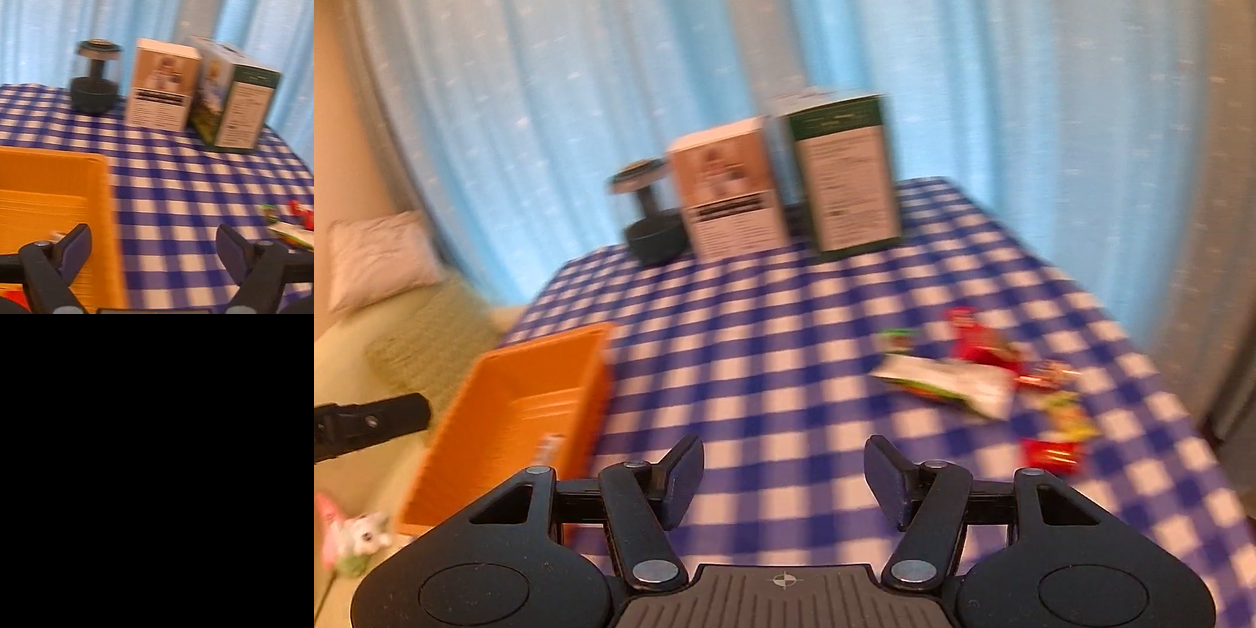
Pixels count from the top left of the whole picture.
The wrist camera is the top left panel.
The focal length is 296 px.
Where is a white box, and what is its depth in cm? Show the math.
Position in the image: (160, 89)
Edge pixels: (132, 80), (194, 90)
Size in the image = √((194 − 132)² + (90 − 80)²) = 63 px
Real size ≈ 13.9 cm
Distance = focal length × real size ÷ size in the image = 296 × 13.9 ÷ 63 = 65.3 cm
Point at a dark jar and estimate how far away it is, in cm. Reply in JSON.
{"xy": [96, 82], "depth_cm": 67.1}
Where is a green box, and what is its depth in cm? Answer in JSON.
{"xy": [235, 103], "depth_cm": 58.5}
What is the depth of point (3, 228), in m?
0.358
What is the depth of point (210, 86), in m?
0.627
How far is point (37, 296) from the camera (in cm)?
6.6
